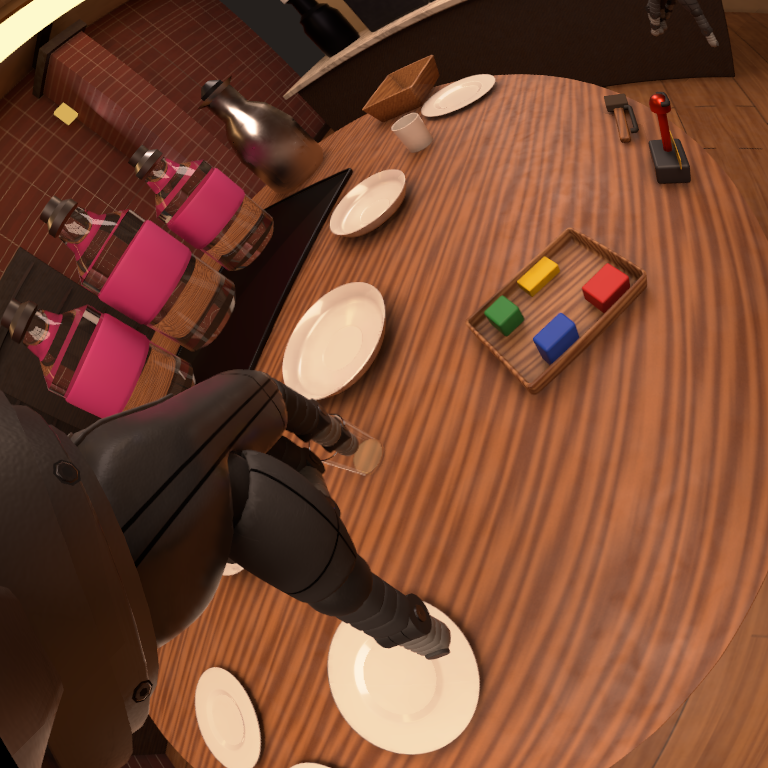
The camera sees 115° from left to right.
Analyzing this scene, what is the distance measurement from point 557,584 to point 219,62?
4968mm

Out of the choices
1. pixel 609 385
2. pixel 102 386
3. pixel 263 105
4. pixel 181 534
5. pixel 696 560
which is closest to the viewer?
pixel 181 534

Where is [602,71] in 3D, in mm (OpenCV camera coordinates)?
(1367, -1956, 1549)

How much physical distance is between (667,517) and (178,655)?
942 mm

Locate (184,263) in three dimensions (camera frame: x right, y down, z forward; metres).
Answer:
(-0.558, -0.337, 0.936)

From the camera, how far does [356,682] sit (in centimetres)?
39.3

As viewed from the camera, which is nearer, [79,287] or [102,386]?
[102,386]

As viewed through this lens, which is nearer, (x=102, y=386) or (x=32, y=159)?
(x=102, y=386)

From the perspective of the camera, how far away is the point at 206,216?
0.993 meters

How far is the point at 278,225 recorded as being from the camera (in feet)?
3.931

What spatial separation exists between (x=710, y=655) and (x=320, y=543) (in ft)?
1.368

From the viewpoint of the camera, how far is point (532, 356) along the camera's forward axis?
1.530 ft

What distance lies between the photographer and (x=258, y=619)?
543 mm

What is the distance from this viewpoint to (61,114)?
5.879 ft

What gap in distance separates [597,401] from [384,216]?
1.921ft

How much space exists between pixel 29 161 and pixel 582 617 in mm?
3987

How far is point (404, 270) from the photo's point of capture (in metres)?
0.699

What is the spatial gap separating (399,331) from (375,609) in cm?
56.9

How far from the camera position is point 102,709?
0.072 feet

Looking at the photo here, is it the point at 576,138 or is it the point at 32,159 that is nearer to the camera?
the point at 576,138

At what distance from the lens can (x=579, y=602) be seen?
314 mm

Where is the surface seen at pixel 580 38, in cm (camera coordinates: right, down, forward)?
(117.5, -206.6, 140.4)

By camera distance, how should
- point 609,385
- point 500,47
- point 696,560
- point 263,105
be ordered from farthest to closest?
point 500,47
point 263,105
point 609,385
point 696,560
